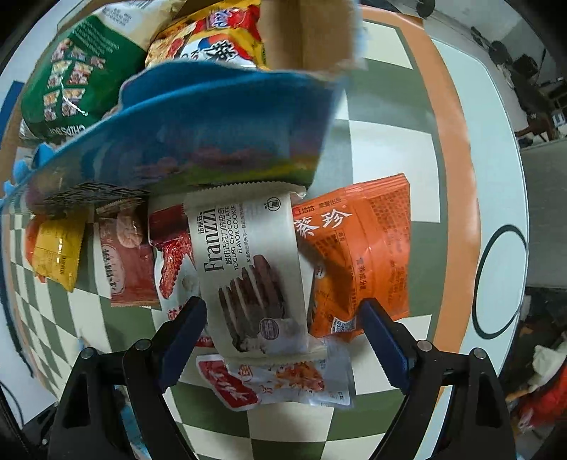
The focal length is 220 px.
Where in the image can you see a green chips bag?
(71, 78)

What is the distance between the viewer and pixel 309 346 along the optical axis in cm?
12.5

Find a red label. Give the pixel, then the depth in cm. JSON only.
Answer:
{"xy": [279, 381], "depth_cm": 13.7}

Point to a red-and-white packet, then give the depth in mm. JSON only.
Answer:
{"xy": [174, 262], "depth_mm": 146}

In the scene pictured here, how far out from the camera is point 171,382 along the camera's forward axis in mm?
60

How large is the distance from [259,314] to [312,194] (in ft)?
0.274

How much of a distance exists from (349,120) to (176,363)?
0.178 meters

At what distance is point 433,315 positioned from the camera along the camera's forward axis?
139mm

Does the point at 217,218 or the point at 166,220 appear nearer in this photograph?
the point at 217,218

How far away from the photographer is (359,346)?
0.469ft

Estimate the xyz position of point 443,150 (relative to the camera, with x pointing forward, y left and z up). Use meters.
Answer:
(0.133, -0.133, 0.074)

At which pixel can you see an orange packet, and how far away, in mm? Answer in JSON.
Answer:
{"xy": [358, 255], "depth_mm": 113}

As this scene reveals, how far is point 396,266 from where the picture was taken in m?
0.113

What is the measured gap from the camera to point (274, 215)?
0.119 metres

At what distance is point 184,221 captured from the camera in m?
0.144

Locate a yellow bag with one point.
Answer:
(220, 38)

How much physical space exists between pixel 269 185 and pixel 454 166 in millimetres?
154

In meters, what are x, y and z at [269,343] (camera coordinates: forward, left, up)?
(0.125, 0.008, -0.064)

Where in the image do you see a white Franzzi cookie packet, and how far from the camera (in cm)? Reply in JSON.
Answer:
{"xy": [247, 268], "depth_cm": 12.3}

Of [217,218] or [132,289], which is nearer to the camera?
[217,218]

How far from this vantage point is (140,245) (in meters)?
0.147

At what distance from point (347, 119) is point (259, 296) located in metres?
0.136
